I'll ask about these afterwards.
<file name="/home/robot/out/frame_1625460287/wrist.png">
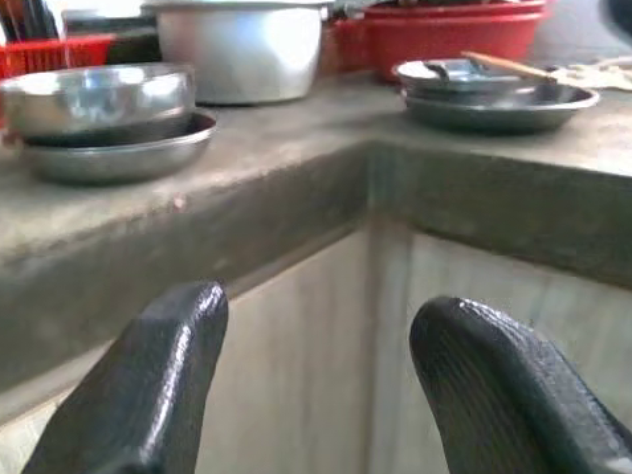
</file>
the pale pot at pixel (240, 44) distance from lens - 62.7 cm.
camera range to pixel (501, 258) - 49.7 cm.
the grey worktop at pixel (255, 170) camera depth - 40.8 cm.
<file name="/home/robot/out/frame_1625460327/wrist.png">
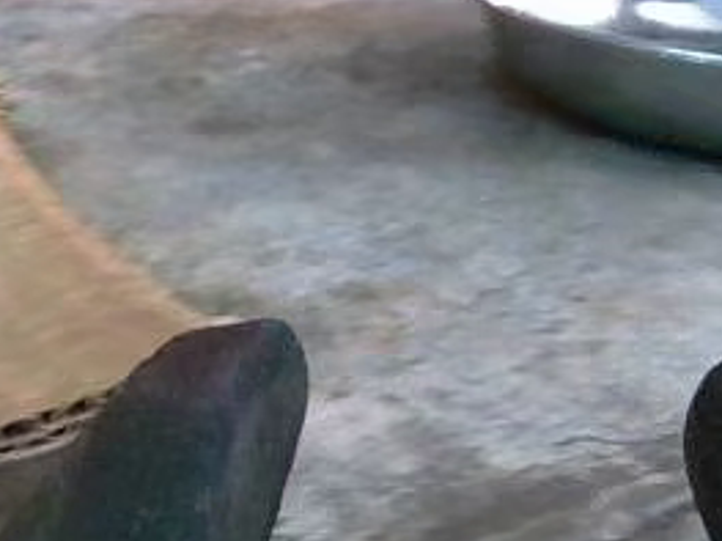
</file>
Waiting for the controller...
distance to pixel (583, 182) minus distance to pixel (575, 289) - 4.7 cm.
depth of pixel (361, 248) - 21.9 cm.
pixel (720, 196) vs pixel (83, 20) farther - Pixel (83, 20).
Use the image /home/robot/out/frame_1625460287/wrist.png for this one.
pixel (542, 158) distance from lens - 43.3 cm.
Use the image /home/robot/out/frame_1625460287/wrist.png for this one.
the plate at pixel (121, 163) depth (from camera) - 37.1 cm.
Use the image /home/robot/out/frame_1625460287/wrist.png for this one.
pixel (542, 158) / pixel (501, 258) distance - 10.3 cm.
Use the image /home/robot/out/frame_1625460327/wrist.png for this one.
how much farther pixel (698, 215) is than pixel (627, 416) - 6.9 cm.
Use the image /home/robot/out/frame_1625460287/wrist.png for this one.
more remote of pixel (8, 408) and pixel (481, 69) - Pixel (481, 69).
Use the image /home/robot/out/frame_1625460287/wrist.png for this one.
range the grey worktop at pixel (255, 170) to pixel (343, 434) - 37.4 cm.
